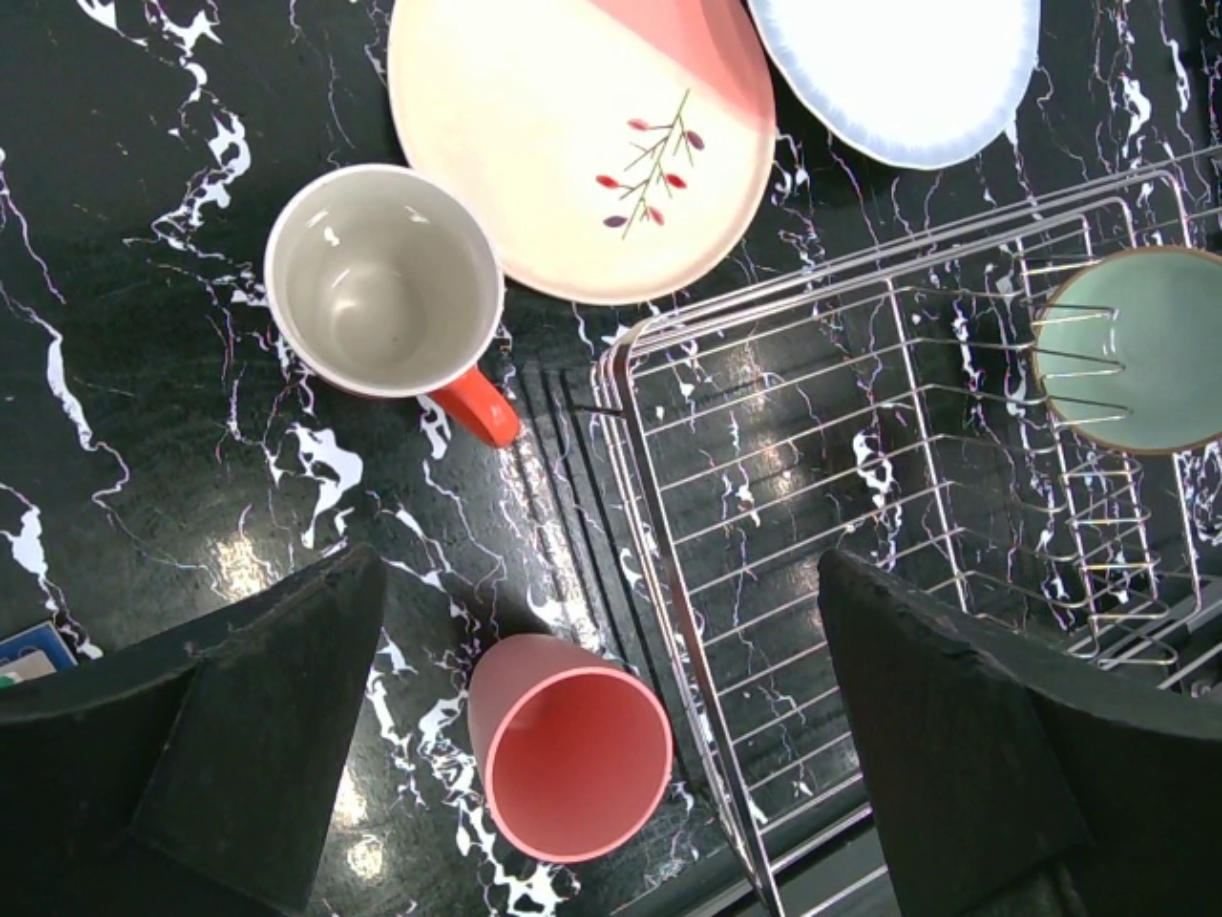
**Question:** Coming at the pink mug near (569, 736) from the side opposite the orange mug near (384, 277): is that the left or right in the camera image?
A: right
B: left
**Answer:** A

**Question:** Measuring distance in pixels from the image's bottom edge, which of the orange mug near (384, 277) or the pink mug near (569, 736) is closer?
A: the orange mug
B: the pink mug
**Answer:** B

